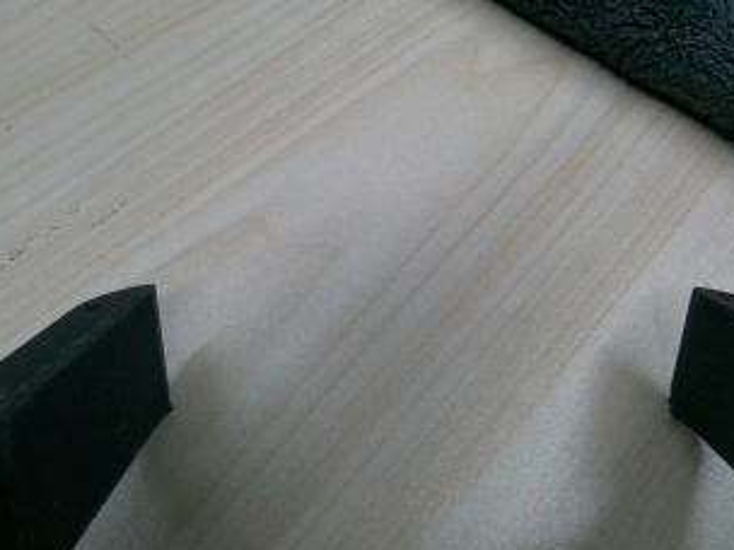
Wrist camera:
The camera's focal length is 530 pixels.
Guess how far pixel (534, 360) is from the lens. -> The depth is 101mm.
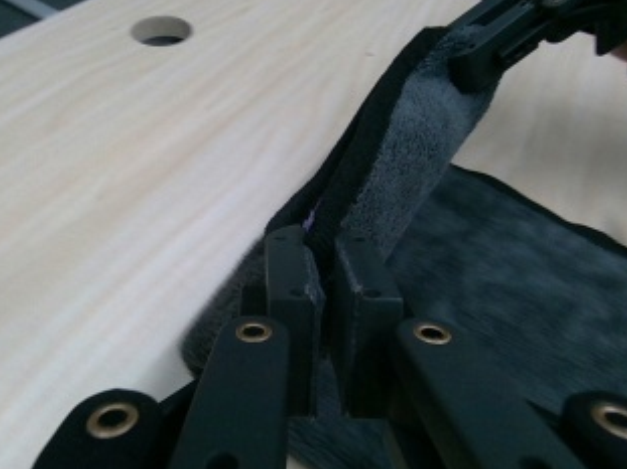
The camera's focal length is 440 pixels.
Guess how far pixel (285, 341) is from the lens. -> The depth is 69mm.
